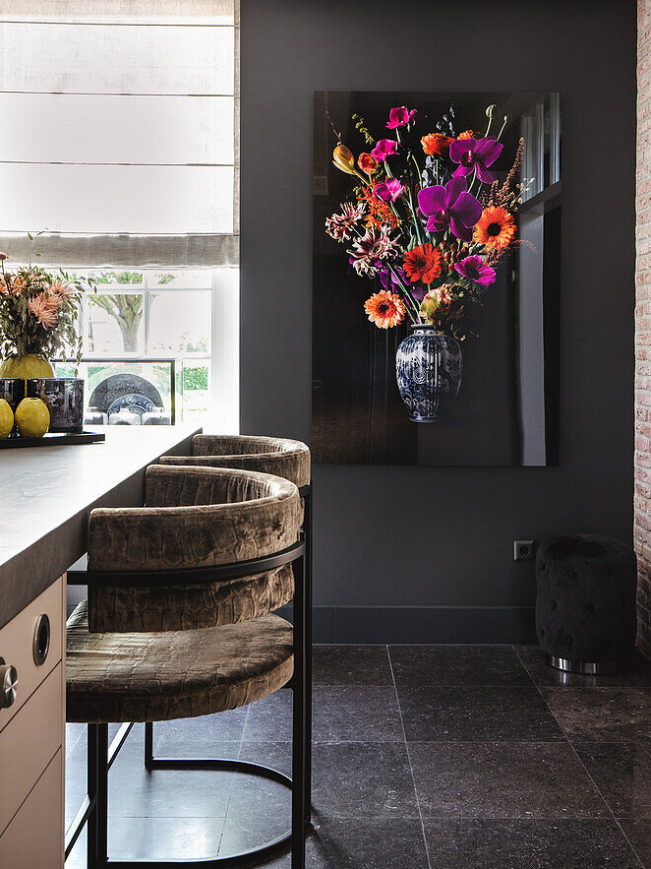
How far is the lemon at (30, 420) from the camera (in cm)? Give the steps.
Edges: (31, 397), (31, 437)
Physical span: about 10.4 cm
Apparent span = 437 - 397 = 40 px
Focal length: about 830 px
Distance = focal length * physical span / apparent span = 830 * 10.4 / 40 = 215.8 cm
